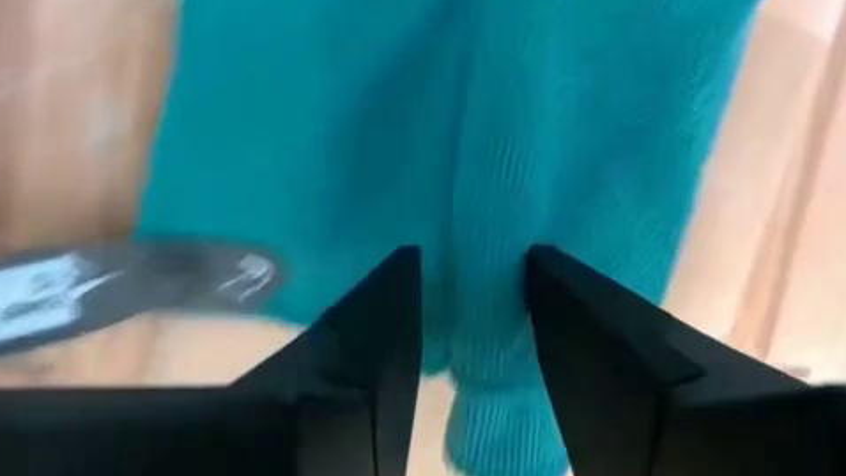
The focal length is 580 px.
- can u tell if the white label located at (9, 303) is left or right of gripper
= left
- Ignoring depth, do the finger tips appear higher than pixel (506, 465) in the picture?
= yes
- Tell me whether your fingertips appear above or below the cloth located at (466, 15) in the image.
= below
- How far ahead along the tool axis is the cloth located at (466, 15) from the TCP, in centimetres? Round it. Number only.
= 4
